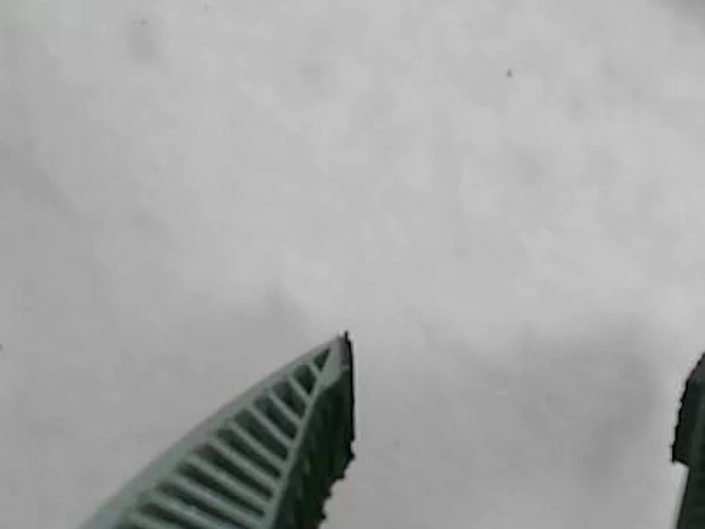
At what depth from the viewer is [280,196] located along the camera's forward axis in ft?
0.579

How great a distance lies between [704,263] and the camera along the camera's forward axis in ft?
0.498

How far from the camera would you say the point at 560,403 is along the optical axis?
158 millimetres

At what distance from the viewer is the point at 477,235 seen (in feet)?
0.538

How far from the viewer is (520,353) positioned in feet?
0.528

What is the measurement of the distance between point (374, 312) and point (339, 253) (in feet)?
0.049

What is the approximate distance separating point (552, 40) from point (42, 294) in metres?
0.132

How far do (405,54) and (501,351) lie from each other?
0.223 feet

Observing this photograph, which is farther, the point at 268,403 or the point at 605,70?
the point at 605,70

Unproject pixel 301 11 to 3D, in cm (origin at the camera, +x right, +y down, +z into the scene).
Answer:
(-1.2, -5.8, 17.8)

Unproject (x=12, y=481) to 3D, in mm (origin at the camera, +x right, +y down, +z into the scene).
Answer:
(-79, 50, 191)

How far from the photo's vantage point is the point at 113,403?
0.185m

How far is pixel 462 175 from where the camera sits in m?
0.166

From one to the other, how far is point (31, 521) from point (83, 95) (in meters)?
0.100

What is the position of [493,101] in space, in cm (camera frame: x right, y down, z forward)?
(3.0, -3.5, 16.4)

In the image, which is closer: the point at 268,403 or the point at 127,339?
the point at 268,403

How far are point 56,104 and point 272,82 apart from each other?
0.182ft

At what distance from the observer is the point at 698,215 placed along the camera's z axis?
152 millimetres

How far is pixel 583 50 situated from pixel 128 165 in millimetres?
107

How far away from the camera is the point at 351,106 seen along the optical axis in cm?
17.3
